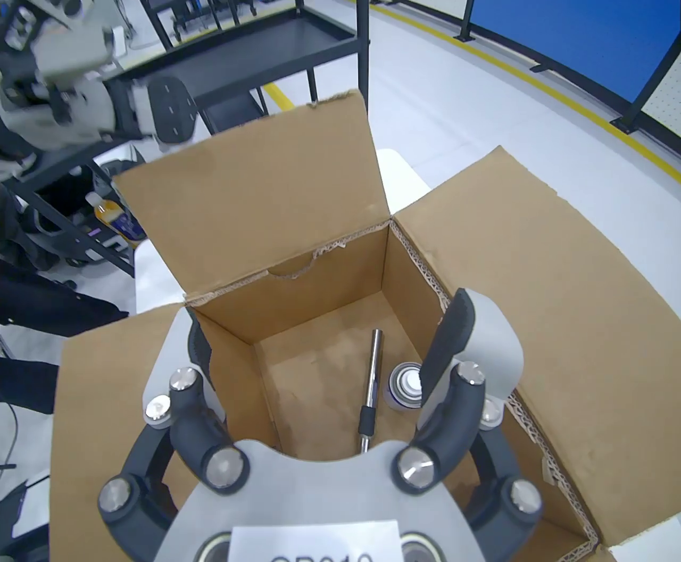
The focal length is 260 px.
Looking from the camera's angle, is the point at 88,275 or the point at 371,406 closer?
the point at 371,406

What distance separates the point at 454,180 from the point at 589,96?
94.21 inches

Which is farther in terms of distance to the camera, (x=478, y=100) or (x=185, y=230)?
(x=478, y=100)

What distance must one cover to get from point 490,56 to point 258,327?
2.860 meters

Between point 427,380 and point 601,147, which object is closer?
point 427,380

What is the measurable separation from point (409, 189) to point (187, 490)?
20.74 inches

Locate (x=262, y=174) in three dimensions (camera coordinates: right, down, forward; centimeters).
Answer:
(-6.3, -9.6, 22.8)

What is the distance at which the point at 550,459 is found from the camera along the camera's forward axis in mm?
162

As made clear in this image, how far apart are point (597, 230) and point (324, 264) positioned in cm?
24.2

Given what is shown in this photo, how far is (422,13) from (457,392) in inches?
154.26

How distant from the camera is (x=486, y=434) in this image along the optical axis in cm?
7.6

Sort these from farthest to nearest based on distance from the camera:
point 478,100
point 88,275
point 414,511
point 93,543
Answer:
point 478,100 > point 88,275 > point 93,543 > point 414,511

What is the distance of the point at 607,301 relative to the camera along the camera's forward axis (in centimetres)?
17.2

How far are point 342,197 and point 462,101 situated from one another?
79.81 inches

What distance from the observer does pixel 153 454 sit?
0.069 meters

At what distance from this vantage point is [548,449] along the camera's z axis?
164 millimetres

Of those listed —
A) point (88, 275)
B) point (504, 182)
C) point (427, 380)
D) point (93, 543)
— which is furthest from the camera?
point (88, 275)

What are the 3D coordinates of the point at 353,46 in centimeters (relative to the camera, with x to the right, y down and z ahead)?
(4.6, -51.5, 52.5)

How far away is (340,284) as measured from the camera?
33.4 centimetres

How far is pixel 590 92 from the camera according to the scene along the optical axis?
151.1 cm

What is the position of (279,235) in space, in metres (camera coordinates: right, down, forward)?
(-0.052, -0.045, 0.252)

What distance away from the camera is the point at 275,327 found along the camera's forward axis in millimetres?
364

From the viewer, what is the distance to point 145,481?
0.065m
